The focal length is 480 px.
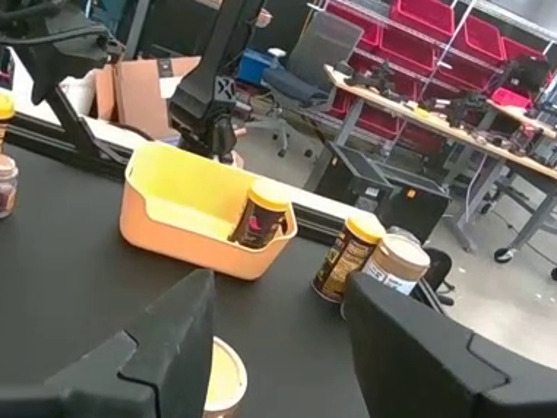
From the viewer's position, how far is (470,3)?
15.176 feet

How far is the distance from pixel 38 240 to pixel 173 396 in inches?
18.16

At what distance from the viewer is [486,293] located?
3.124 metres

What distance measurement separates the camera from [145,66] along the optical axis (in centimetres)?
216.0

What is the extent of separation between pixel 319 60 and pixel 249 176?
10.796ft

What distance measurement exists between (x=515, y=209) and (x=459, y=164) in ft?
2.942

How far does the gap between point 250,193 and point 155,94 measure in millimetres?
1842

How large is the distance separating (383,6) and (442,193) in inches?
95.58

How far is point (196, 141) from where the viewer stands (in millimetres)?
637

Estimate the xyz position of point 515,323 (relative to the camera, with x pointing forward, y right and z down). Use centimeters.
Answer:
(292.1, 138.0, 67.6)

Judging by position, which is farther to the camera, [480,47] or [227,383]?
[480,47]

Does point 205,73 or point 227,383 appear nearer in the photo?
point 227,383

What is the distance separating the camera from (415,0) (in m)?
4.355

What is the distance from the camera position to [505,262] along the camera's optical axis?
373.0cm

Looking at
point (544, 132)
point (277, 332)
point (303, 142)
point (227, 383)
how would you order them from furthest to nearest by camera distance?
point (303, 142)
point (544, 132)
point (277, 332)
point (227, 383)

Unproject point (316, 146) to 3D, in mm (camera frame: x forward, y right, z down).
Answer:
(4238, 320, -548)

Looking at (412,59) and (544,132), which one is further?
(412,59)

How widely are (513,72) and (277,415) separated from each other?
441.5 centimetres

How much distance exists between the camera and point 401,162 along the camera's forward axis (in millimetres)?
4701

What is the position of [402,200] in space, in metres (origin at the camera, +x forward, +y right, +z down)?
(2.594, 0.650, -0.043)

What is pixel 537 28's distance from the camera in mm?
4774

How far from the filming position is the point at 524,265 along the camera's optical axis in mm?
3893

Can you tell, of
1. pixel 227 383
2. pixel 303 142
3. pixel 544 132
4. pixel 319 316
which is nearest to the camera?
pixel 227 383
